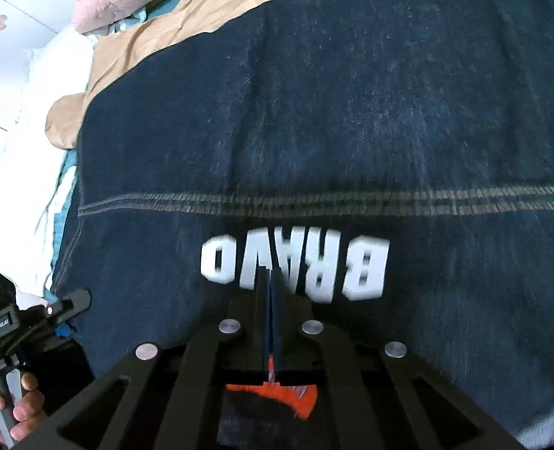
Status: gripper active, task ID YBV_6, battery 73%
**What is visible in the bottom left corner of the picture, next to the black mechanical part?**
They are the fingers of a person's hand.

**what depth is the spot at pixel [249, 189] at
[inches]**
5.2 inches

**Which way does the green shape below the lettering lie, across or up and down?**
The shape below the lettering is red-orange rather than green, and it lies across the picture.

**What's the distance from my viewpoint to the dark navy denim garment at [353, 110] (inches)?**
4.6 inches

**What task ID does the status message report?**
The task ID is YBV_6.

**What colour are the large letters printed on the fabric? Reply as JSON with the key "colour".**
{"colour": "white"}

